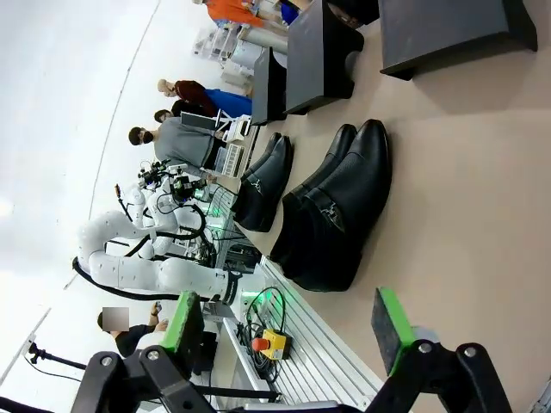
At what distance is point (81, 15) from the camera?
11.150 ft

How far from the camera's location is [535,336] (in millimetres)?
183

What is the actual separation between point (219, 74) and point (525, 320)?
487.1 cm

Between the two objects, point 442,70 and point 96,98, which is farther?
point 96,98

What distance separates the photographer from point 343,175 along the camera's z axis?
0.440 meters

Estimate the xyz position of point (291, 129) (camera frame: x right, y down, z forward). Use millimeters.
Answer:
(34, -239, 880)

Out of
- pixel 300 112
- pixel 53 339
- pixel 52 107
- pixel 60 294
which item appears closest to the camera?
pixel 300 112

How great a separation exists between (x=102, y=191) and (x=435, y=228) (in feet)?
14.769

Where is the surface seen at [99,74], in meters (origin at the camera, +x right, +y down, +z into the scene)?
(-2.615, -2.004, 3.703)

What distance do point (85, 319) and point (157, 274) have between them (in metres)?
2.840

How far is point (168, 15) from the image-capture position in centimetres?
392.7

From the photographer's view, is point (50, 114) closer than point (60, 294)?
No

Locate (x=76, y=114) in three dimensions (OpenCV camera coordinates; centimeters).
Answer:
(-291.4, -141.1, 366.2)

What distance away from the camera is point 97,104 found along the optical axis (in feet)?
12.343

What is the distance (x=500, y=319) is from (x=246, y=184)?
696mm

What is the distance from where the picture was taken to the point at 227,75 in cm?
446.4

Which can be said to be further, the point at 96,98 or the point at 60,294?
the point at 96,98

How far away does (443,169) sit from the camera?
0.336 metres

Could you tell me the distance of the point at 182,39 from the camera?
407.0cm

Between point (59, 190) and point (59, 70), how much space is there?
1.807 metres

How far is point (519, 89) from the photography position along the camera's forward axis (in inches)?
9.50

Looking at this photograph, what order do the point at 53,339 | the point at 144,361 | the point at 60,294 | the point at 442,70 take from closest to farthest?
the point at 144,361 → the point at 442,70 → the point at 53,339 → the point at 60,294

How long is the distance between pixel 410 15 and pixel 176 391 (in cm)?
43.6
